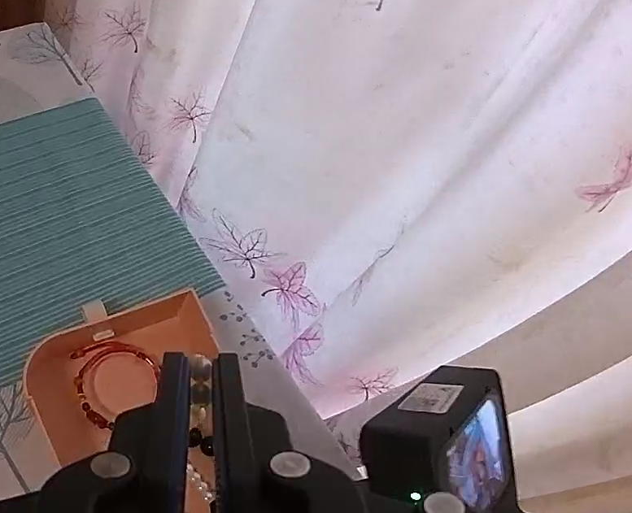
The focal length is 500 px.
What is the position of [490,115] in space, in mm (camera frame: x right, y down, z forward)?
(137, -103, 356)

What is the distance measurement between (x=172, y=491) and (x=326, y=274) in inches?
19.40

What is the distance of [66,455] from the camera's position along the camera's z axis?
0.283m

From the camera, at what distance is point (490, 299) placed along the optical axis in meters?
0.345

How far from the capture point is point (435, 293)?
381 millimetres

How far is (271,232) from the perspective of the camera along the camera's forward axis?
0.548m

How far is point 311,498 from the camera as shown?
0.074 meters

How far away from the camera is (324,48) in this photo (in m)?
0.374

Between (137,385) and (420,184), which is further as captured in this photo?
(420,184)

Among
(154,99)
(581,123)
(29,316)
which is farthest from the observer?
(154,99)

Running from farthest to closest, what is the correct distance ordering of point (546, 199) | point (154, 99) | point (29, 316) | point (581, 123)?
point (154, 99)
point (29, 316)
point (546, 199)
point (581, 123)

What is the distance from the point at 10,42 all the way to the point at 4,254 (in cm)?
26.8

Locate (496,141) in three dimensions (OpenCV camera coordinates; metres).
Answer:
(0.122, -0.073, 0.311)

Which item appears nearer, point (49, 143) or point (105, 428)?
point (105, 428)

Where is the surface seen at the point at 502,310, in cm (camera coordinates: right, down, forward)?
(13.5, 3.9, 34.1)

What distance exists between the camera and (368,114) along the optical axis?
403mm

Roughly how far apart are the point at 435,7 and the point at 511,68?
68mm

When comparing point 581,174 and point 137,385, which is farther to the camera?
point 137,385

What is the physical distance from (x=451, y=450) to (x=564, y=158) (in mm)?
195

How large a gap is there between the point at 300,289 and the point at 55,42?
0.411 metres

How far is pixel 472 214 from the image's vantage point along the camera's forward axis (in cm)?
33.6

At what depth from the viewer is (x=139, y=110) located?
2.068ft

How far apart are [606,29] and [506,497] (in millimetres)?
260
